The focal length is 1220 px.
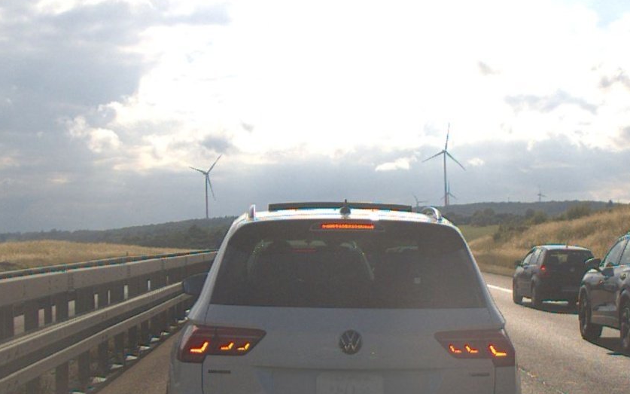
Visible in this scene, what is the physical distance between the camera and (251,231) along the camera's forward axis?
19.1 ft

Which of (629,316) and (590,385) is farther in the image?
(629,316)

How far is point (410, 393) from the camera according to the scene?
5524mm

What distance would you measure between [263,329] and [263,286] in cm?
19

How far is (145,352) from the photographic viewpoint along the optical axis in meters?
17.1

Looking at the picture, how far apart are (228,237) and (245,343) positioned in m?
0.53

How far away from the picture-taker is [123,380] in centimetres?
1365

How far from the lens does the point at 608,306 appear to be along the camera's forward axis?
52.2 ft

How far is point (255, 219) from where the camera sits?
20.0 feet

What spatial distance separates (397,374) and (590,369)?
365 inches

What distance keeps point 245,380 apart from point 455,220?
1191 mm

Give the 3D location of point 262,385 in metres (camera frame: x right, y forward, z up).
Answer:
(-0.24, 5.56, -0.82)

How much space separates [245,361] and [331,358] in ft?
1.72

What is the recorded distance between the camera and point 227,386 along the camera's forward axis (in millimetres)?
5572

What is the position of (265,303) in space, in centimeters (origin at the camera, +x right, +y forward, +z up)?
(-23, 552, -46)

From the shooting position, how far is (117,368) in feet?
49.6

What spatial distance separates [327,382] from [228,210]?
0.89 metres

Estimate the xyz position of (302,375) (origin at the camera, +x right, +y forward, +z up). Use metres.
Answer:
(-0.06, 5.54, -0.78)

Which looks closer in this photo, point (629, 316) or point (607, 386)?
point (607, 386)

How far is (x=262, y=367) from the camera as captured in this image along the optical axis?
219 inches
